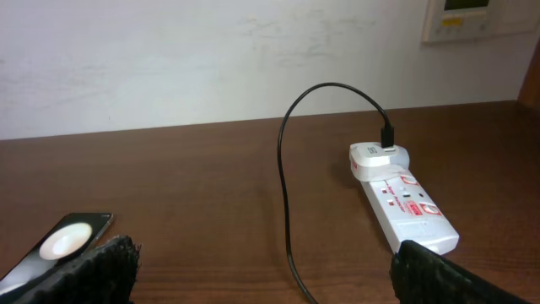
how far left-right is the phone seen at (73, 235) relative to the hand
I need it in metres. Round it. 0.25 to the left
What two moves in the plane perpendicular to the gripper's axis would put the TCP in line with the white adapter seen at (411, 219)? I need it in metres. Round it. 0.15 to the right, 0.12 down
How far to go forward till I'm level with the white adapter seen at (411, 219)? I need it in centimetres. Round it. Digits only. 17
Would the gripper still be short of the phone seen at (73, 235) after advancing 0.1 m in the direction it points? Yes.
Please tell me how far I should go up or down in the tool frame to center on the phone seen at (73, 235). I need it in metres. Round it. 0.17 down
